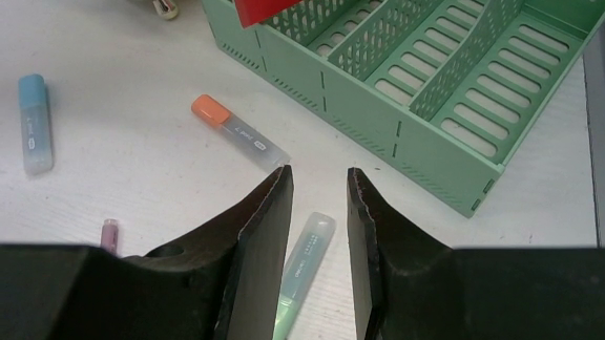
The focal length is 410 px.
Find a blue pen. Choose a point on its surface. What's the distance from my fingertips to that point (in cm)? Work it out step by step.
Where the fingertips would meet: at (318, 178), depth ≈ 14.9 cm
Blue pen: at (38, 160), depth ≈ 38.5 cm
Forward = object depth - fingertip depth = 38.5 - 14.9 = 23.6 cm
Right of the fingertips ≈ -27.6 cm
Down from the fingertips ≈ 1.0 cm
Total distance = √(forward² + right² + down²) = √(23.6² + (-27.6)² + 1.0²) = 36.3 cm
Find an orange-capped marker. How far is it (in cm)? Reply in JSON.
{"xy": [265, 152], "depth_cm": 38.4}
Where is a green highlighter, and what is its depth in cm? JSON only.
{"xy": [301, 264], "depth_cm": 32.6}
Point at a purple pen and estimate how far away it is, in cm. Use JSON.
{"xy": [110, 226], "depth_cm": 35.2}
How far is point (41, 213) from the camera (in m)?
0.368
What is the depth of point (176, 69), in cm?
45.2
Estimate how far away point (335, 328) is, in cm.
31.1
